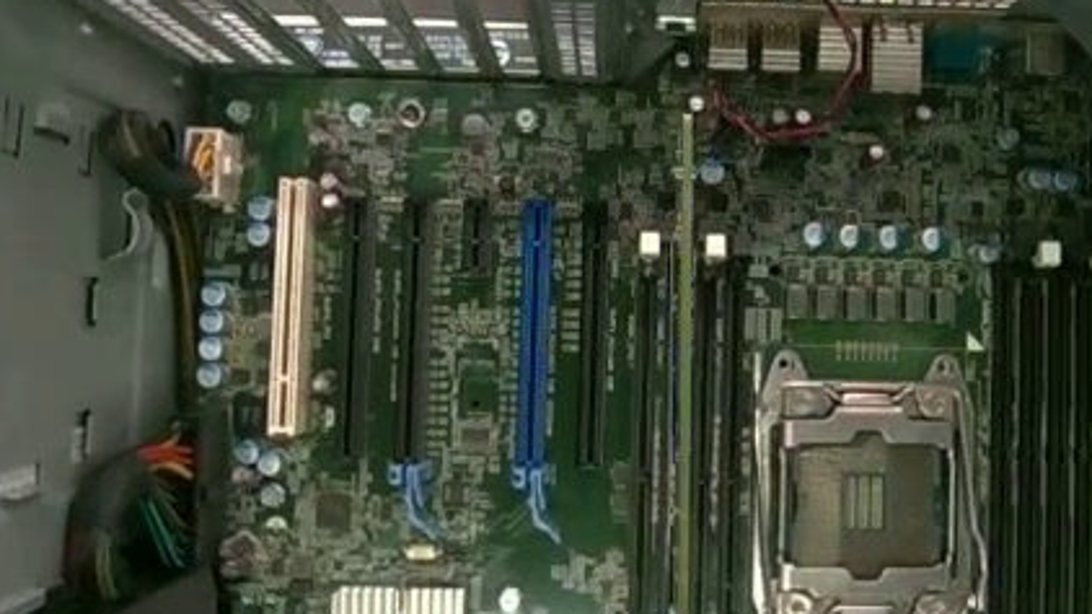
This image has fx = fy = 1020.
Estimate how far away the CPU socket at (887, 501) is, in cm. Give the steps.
Actual size ≈ 7.6 cm
Edges: (756, 501), (974, 501)
Size in the image = 974 - 756 = 218 px
Distance from the camera = focal length × actual size / size in the image = 1020 × 7.6 / 218 = 35.6 cm
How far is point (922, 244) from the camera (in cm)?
35.3
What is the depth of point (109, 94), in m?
0.299
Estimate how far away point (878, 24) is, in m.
0.333
